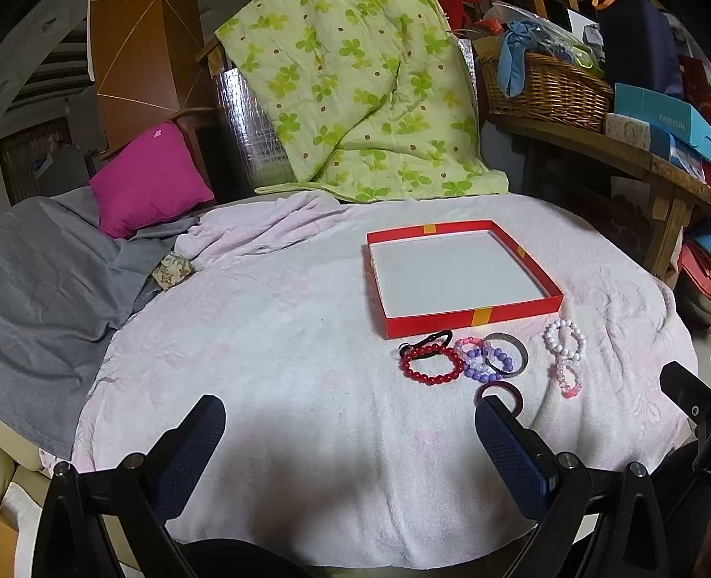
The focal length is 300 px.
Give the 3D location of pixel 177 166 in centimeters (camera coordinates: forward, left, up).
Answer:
(74.5, 54.8, 39.7)

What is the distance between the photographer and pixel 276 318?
1.457 ft

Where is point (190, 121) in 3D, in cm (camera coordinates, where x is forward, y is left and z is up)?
(80.2, 57.6, 61.1)

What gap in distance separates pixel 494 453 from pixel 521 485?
0.024m

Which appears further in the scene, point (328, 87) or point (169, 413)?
point (328, 87)

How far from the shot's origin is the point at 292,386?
333mm

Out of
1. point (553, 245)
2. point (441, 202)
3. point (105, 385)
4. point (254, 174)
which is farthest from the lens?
point (254, 174)

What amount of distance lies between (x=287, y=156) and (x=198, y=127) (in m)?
0.372

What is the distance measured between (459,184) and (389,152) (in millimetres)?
275

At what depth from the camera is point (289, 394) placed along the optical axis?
0.324m

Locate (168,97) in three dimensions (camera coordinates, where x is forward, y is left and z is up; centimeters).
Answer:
(71.5, 64.0, 69.3)

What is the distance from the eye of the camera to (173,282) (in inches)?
25.15

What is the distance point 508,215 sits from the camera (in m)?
0.660

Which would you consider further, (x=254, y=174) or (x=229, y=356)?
(x=254, y=174)

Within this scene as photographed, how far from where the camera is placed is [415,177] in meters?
0.912

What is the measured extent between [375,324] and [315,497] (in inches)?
9.42

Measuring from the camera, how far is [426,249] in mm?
536

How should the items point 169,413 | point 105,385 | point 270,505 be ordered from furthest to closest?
1. point 105,385
2. point 169,413
3. point 270,505

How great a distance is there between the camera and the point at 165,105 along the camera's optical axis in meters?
0.728

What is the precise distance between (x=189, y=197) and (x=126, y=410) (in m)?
0.663

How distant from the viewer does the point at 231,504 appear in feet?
0.707

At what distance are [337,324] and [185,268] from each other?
496 mm

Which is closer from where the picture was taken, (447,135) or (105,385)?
(105,385)
